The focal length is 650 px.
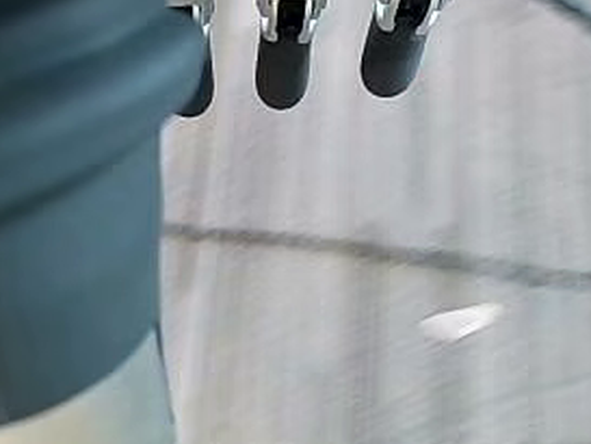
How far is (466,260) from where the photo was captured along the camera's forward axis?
581 mm

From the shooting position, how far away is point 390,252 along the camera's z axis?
1.956 feet

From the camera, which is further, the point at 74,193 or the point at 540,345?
the point at 540,345

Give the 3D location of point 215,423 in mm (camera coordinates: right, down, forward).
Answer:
(-72, 176, 595)

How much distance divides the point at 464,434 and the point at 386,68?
43.6cm

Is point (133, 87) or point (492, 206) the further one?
point (492, 206)

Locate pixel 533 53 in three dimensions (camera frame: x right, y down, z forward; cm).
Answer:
(21.5, -15.4, 60.6)

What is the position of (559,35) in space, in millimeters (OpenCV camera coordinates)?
(237, -169, 604)

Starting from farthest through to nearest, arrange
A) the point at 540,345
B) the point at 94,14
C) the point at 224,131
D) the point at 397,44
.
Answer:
the point at 224,131
the point at 540,345
the point at 397,44
the point at 94,14

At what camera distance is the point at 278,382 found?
0.591 meters

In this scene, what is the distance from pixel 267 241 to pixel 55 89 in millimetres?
578

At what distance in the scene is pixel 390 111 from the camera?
62.5cm

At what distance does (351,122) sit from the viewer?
24.88 inches

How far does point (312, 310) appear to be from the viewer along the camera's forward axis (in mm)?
600

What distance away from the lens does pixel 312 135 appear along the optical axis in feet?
2.093

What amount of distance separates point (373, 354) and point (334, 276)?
2.90 inches

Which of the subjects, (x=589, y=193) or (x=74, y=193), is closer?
(x=74, y=193)

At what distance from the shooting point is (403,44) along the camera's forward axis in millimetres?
170

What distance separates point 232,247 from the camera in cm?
63.0

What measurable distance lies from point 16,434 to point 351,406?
537 millimetres

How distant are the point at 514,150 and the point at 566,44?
4.31 inches

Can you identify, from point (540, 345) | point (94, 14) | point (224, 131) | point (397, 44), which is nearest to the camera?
point (94, 14)
